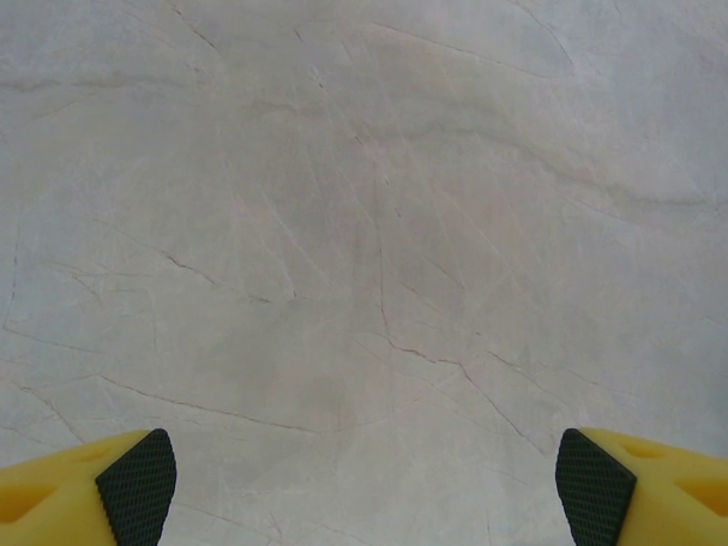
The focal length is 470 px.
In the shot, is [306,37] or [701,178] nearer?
[306,37]

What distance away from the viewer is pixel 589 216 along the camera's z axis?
252 mm

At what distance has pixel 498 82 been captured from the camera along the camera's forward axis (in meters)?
0.25

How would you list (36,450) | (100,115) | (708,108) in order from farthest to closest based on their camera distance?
(708,108)
(100,115)
(36,450)

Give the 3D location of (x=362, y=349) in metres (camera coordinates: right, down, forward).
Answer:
(-0.001, 0.034, 0.209)

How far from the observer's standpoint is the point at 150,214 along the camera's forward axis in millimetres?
196

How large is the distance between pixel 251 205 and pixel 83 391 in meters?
0.10

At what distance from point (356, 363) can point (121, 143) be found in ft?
0.45

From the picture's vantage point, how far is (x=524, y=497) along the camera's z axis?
0.710ft

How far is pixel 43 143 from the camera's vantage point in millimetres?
190

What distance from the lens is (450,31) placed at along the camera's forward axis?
0.820 ft

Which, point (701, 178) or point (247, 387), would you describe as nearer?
point (247, 387)

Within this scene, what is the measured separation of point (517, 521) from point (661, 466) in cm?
16.7

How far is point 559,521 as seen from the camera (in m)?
0.22

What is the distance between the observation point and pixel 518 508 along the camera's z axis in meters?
0.21

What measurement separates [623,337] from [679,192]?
9.7 cm

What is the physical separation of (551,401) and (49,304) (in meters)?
0.22

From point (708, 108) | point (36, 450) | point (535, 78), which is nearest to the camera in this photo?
point (36, 450)

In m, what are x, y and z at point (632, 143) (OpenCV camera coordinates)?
(0.154, -0.074, 0.269)

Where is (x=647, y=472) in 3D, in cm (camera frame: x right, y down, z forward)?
(4.2, 3.0, 6.9)

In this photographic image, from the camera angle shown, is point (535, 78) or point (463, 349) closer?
point (463, 349)

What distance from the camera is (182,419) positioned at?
186 millimetres

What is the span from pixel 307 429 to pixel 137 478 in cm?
12.3
